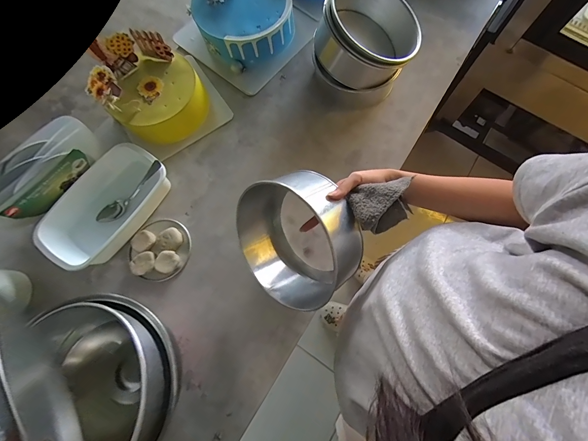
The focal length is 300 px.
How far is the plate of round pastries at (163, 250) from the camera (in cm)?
57.0
